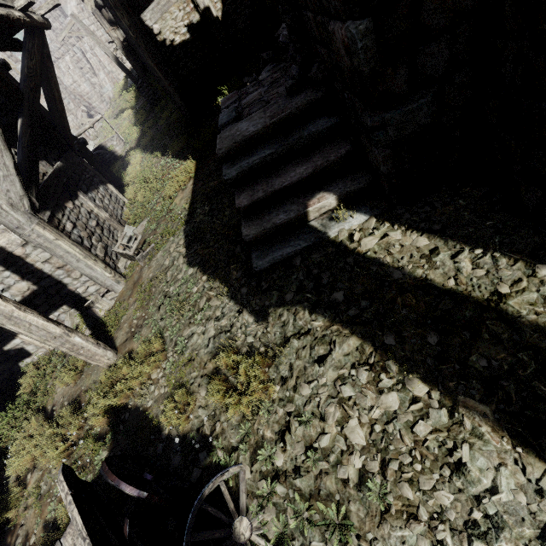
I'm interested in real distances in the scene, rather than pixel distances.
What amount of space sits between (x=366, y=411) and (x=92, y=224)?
27.3 feet

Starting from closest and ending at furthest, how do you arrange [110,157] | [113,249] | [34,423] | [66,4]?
1. [34,423]
2. [113,249]
3. [110,157]
4. [66,4]

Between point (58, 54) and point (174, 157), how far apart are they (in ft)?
89.1

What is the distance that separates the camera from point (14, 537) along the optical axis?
4613 millimetres

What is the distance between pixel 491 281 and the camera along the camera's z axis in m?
2.99

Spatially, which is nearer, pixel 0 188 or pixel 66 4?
pixel 0 188

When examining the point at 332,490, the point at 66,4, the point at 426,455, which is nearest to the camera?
the point at 426,455

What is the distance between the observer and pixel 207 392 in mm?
3889

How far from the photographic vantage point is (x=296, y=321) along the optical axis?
3982 mm

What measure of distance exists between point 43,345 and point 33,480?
3529 mm

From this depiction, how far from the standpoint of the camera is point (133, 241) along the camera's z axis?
8.21 m

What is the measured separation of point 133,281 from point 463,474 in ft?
24.2

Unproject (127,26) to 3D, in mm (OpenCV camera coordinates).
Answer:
(-4579, -7748, 8594)

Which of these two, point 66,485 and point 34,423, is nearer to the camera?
point 66,485

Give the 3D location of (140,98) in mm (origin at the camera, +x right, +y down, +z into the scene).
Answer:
(-9202, -12102, 18938)

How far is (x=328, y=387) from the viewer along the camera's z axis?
3.28m

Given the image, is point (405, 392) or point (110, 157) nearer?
point (405, 392)

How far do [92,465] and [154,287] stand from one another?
136 inches

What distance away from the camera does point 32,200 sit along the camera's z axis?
5848 mm

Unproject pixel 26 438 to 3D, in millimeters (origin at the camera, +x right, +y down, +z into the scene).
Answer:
(-5262, 3517, 5816)

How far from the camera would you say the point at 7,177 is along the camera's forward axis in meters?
5.26

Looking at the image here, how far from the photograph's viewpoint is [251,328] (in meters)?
4.31

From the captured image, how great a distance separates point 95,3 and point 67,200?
17.1m
